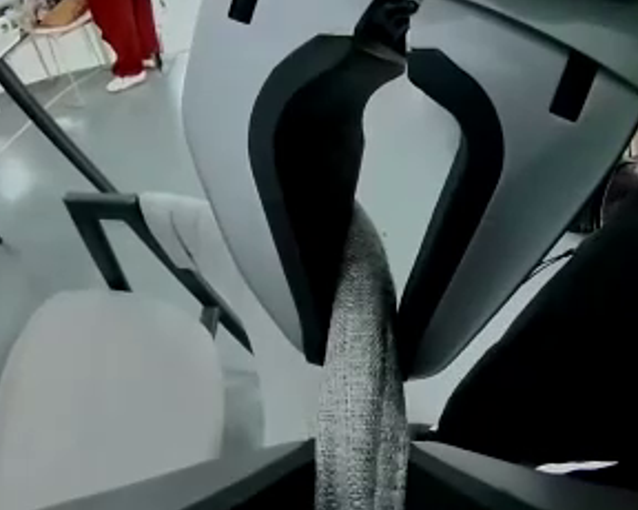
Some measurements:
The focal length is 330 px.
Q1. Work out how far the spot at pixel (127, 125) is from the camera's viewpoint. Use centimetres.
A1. 168.3 cm.

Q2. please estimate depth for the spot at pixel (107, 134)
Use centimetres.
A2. 164.4 cm.

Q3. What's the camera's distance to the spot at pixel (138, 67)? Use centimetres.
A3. 185.7 cm.

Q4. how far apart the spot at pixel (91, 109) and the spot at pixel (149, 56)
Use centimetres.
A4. 48.0 cm.

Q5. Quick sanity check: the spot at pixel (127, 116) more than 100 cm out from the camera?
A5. Yes.

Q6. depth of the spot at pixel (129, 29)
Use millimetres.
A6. 1620 mm.

